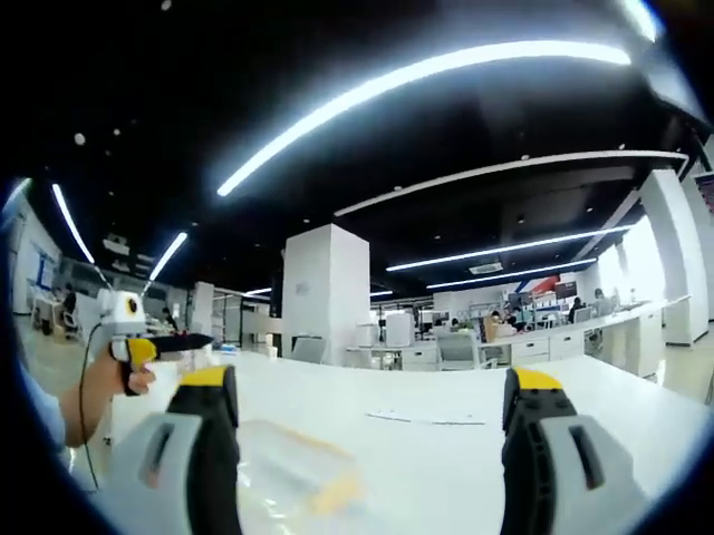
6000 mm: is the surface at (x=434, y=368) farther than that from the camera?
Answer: no
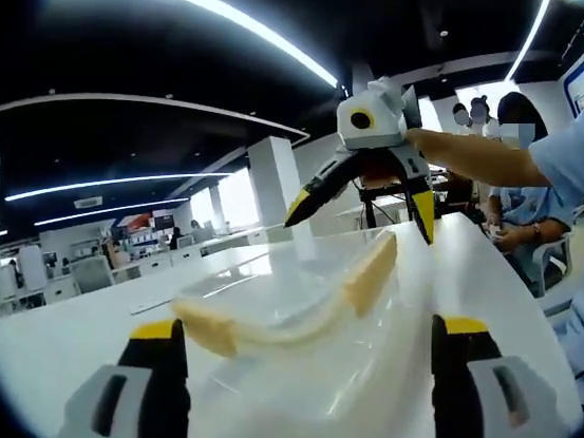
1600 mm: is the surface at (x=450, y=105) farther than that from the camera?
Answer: yes
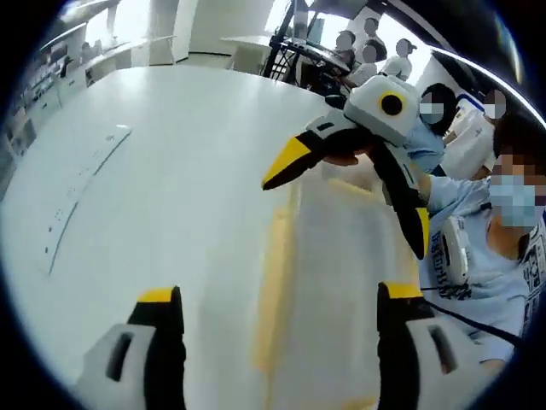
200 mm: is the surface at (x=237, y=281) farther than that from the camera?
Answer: no
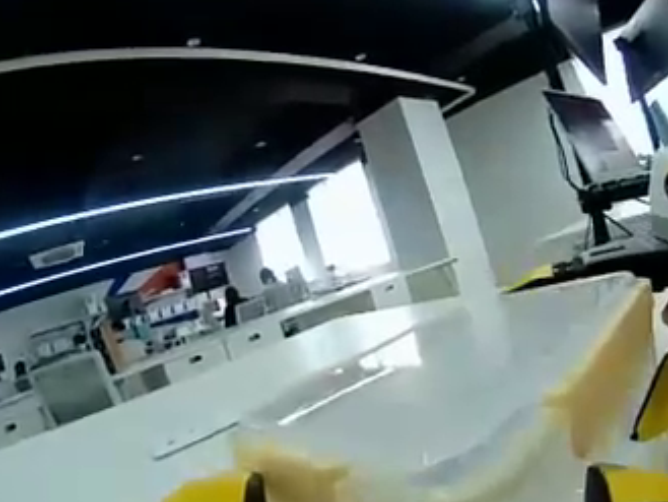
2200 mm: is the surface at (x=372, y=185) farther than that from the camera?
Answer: yes
